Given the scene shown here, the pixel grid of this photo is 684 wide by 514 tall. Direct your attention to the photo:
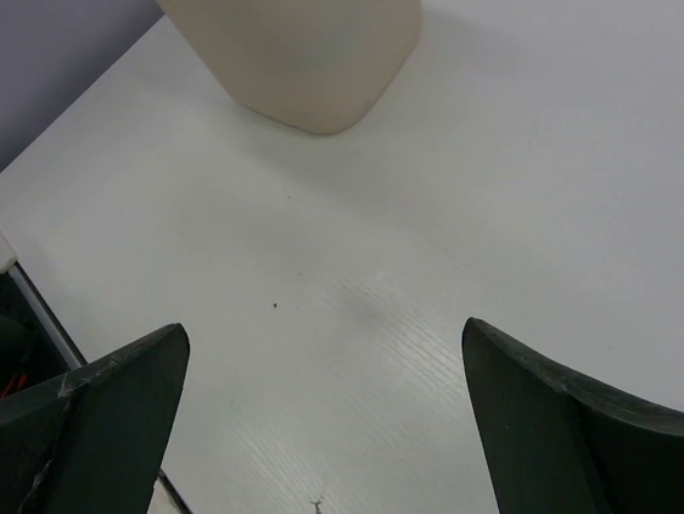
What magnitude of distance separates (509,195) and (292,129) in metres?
0.22

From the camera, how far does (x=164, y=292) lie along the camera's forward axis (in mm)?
442

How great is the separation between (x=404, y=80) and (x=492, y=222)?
6.97 inches

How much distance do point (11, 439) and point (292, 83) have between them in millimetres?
353

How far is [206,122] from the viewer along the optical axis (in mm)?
523

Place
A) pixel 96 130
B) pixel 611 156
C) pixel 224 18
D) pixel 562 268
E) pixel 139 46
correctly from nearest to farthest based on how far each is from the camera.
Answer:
pixel 224 18 → pixel 562 268 → pixel 611 156 → pixel 96 130 → pixel 139 46

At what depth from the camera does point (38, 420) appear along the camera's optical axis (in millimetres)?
77

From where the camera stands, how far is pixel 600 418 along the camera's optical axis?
2.90 inches

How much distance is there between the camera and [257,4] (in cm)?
31.6

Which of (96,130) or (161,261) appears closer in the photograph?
(161,261)

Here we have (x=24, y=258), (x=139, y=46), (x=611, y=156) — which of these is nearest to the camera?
(x=611, y=156)

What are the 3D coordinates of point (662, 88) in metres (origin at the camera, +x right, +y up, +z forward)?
(0.258, 0.136, 0.388)

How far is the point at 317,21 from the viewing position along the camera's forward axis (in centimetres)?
35.1

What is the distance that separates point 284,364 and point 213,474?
0.318ft

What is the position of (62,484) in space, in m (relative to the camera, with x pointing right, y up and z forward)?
(-0.049, -0.040, 0.082)

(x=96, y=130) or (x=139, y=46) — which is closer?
(x=96, y=130)

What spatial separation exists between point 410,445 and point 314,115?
0.28m

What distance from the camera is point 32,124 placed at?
627mm

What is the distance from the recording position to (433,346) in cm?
35.2

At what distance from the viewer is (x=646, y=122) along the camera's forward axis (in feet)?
1.25

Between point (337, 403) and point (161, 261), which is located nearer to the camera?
point (337, 403)

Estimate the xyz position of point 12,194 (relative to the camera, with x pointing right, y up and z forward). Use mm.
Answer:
(-393, 75, 569)

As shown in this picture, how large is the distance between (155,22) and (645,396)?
706 millimetres
